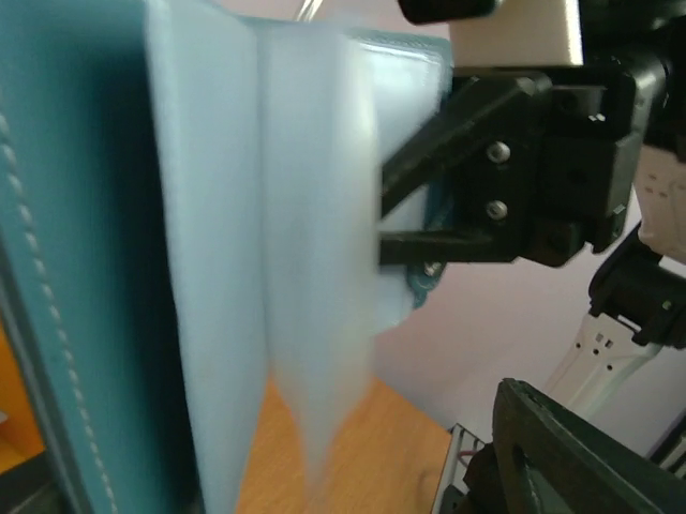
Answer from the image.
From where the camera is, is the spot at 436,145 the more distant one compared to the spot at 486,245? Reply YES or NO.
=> NO
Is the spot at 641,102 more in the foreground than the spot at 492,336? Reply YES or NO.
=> YES
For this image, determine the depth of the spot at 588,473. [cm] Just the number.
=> 6.4
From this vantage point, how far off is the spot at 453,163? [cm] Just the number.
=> 12.6
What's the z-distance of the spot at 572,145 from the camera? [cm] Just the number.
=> 13.6
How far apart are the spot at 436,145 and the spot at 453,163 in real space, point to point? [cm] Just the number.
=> 0.8
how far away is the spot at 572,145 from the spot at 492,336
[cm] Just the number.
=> 70.9
